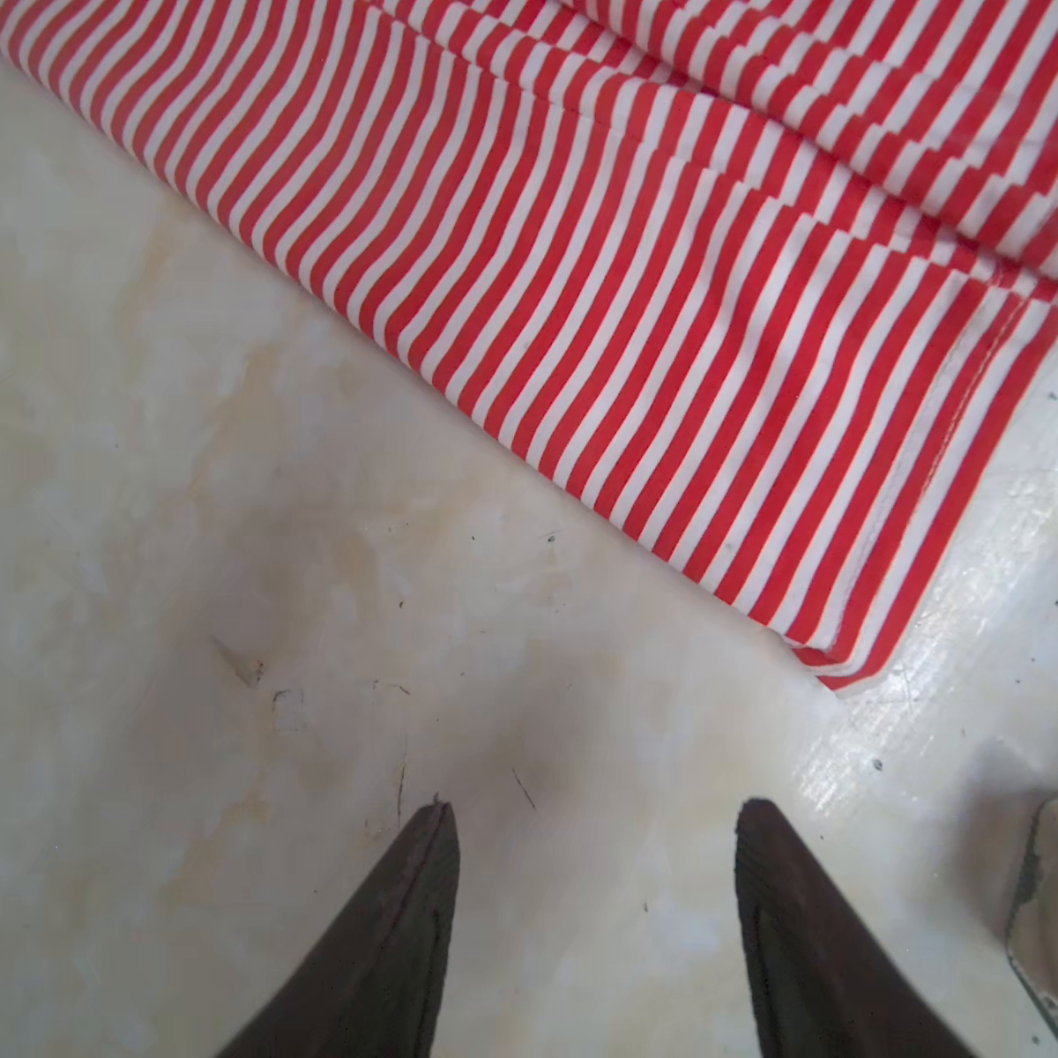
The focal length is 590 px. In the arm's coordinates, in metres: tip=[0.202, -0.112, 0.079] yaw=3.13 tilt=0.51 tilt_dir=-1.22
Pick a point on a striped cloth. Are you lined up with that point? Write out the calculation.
Striped cloth: at (730, 240)
Where the gripper would land: (632, 704)
Error right in the image: about 0.028 m
Error up in the image: about 0.118 m
Image right, in the arm's axes = (cos(yaw), sin(yaw)) = (cos(3.13), sin(3.13)) = (-1.000, 0.012)
Image up, in the arm's axes = (-sin(yaw), cos(yaw)) = (-0.012, -1.000)
Move = error right * image right + error up * image up = 0.028 * (-1.000, 0.012) + 0.118 * (-0.012, -1.000) = (-0.029, -0.118) m
Target = tip + move = (0.202, -0.112) + (-0.029, -0.118) = (0.173, -0.230) m
Distance to move = sqrt((-0.029)^2 + (-0.118)^2) = 0.122 m
Lined up (within 0.02 m)? 0.122 >= 0.02, so no
